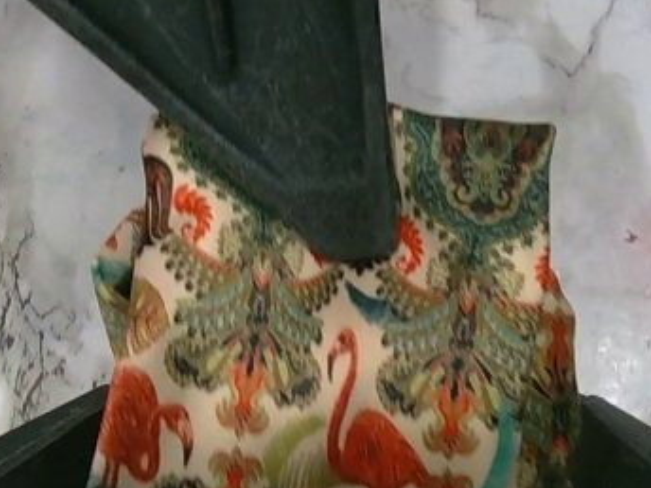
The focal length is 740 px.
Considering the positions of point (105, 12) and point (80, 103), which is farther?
point (80, 103)

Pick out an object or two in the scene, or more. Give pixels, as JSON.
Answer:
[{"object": "rolled tie", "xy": [335, 373]}]

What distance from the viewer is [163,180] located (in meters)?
0.12

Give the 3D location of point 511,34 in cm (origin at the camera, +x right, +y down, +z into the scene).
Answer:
(5.5, -6.1, 22.1)

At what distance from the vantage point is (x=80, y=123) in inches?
8.79

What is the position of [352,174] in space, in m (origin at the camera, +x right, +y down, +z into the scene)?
(0.004, -0.010, 0.117)

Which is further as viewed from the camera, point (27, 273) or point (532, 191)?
point (27, 273)

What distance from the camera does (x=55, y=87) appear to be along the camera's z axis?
0.23m

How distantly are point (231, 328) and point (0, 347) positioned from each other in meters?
0.11

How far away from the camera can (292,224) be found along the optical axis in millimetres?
117

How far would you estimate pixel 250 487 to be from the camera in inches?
4.12

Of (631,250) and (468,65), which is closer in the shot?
(631,250)

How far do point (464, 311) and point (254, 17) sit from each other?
0.178ft

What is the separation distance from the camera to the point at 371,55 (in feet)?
0.38

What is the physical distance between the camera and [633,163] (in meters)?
0.20

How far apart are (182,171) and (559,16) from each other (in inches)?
5.81

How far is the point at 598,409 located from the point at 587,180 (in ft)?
0.29

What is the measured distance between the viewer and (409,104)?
0.704 feet
